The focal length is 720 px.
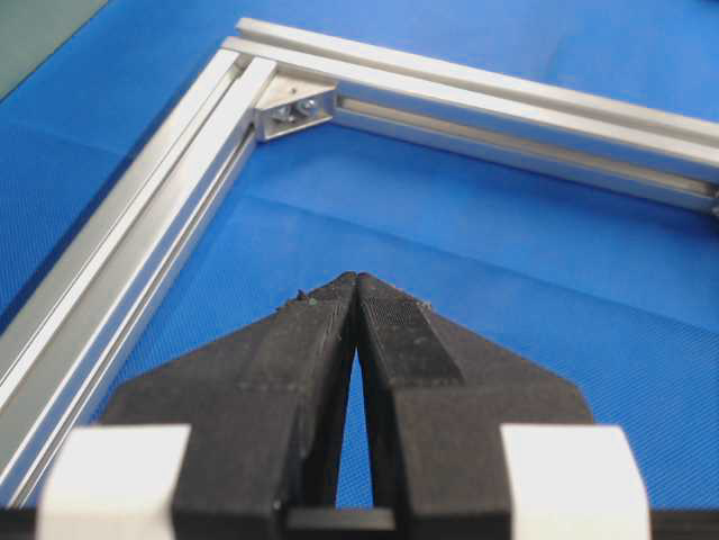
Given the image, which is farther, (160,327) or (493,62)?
(493,62)

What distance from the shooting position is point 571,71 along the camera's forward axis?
0.386m

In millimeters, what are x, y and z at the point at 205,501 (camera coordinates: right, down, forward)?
(-12, 20, 62)

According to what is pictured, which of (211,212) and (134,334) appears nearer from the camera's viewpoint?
(134,334)

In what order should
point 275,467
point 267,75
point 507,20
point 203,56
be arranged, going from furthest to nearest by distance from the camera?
point 507,20
point 203,56
point 267,75
point 275,467

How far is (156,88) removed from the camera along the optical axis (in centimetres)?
35.9

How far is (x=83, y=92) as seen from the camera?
35.4cm

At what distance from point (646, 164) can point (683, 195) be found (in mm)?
21

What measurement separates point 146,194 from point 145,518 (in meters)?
0.243

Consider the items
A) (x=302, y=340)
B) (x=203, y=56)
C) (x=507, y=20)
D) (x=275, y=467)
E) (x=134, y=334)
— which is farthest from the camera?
(x=507, y=20)

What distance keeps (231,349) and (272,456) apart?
29 millimetres

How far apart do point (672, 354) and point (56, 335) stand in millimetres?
227

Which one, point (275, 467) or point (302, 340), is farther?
point (302, 340)

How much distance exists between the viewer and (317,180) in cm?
32.3

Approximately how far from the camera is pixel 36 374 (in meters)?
0.240

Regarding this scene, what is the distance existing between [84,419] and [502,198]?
19.6 centimetres

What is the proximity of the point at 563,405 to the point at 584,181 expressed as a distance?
274mm

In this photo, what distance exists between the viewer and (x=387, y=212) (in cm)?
31.2

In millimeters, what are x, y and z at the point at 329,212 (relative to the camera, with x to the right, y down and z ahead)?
(-7, -23, 311)

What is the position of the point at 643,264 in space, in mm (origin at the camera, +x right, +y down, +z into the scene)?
(125, 0, 301)

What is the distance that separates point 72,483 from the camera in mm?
64

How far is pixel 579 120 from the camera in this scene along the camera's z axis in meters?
0.316

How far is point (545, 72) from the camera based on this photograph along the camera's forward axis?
38.4 centimetres
